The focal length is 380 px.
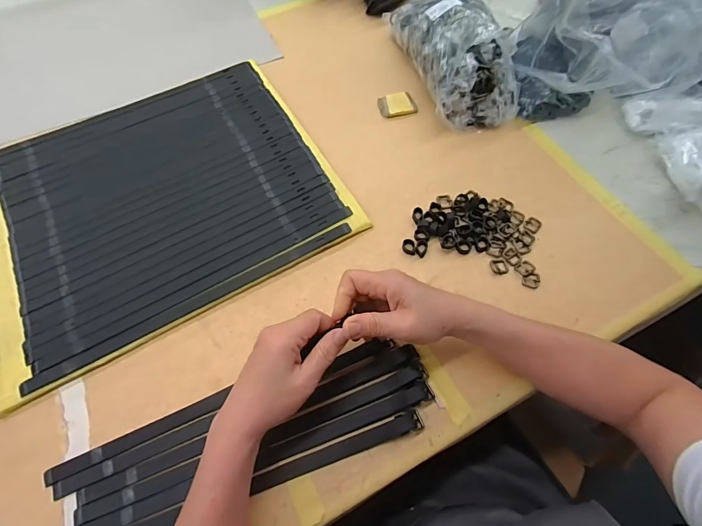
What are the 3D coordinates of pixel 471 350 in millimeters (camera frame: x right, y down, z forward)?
(139, 100, 436)

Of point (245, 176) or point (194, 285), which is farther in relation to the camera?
point (245, 176)

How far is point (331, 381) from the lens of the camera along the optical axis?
42.5 cm

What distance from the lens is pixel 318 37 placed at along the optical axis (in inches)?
27.76

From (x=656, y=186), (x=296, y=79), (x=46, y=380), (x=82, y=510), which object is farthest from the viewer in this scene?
(x=296, y=79)

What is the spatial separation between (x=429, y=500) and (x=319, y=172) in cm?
48.3

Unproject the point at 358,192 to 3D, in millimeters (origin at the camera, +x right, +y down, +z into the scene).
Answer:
(11, -100, 541)

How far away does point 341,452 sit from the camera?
38.5cm

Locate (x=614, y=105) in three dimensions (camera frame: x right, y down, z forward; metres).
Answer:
(0.420, -0.251, 0.599)

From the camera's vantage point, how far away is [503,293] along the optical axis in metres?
0.47

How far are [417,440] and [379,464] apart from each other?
1.78 inches

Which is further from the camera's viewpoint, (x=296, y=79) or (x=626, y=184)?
(x=296, y=79)

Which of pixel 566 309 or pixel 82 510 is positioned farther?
pixel 566 309

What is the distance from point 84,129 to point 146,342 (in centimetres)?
37.6

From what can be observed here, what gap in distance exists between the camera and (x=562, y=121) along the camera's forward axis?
605mm

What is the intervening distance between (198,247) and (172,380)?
6.57 inches

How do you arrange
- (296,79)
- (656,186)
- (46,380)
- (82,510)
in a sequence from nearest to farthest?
(82,510)
(46,380)
(656,186)
(296,79)

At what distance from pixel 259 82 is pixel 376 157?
0.801 ft

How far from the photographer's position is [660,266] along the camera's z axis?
0.49m

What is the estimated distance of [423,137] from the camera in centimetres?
59.8

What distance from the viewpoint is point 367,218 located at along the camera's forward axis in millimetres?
516

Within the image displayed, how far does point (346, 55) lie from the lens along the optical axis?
68.6 centimetres

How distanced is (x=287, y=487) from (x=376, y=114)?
0.53 m
